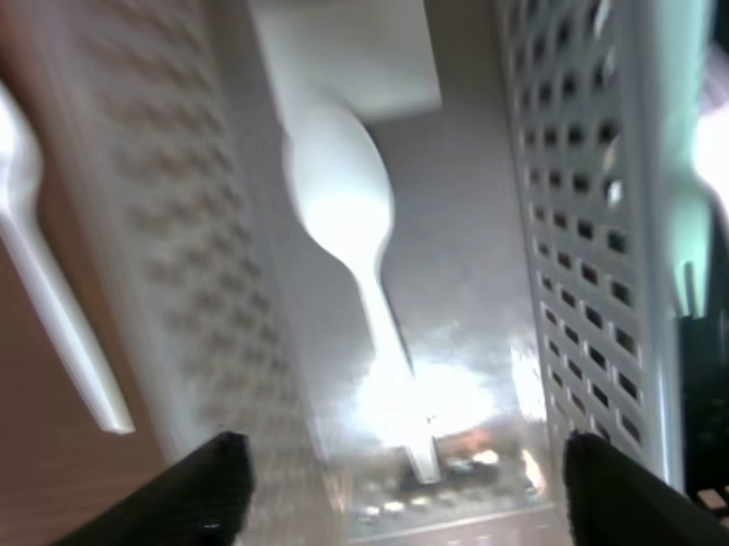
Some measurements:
TCP aim correction toward the white plastic spoon at (337, 173): left 24 mm / up 24 mm
jaw tips to the white plastic spoon at (337, 173) forward along the gripper's axis: 122 mm
